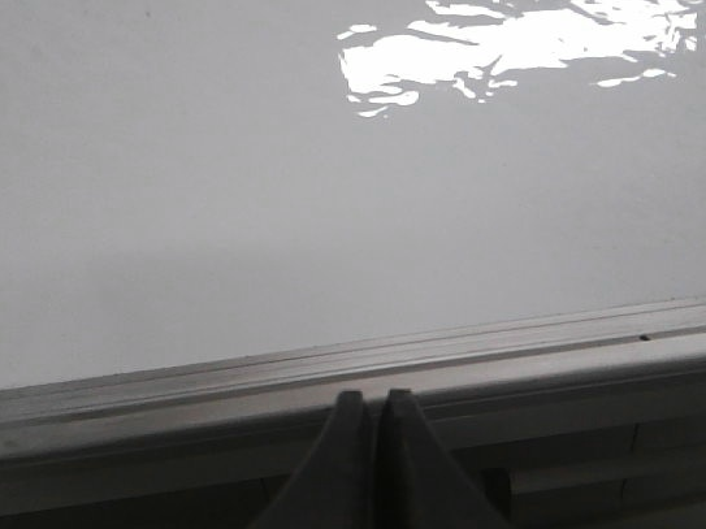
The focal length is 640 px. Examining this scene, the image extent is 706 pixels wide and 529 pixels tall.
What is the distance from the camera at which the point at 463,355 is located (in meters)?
0.187

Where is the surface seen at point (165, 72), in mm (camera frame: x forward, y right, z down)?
(219, -63, -65)

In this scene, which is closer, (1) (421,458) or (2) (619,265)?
(1) (421,458)

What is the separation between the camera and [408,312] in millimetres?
194

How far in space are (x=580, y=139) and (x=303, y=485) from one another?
0.183 meters

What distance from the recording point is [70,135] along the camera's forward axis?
0.208 m

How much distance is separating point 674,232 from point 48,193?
19.7 centimetres

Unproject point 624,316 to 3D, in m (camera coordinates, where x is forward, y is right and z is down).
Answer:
(0.193, 0.082, 0.016)

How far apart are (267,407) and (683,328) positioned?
12.5 cm

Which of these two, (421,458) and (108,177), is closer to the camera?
(421,458)

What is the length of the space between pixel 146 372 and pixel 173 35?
11.5 centimetres

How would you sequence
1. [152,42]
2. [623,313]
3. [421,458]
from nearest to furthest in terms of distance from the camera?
[421,458] < [623,313] < [152,42]

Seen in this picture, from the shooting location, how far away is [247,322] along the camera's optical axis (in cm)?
19.5

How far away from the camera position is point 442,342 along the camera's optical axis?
0.626 ft

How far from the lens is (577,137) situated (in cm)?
22.5

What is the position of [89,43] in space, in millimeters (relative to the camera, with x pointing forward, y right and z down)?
(221, -89, -75)

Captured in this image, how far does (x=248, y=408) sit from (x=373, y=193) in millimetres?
76

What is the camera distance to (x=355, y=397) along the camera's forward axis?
10.8 cm

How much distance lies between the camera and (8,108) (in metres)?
0.213

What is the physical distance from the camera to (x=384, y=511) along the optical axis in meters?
0.099

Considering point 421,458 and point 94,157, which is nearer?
point 421,458

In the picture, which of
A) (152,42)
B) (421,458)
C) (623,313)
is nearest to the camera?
(421,458)

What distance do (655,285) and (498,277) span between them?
1.89 inches
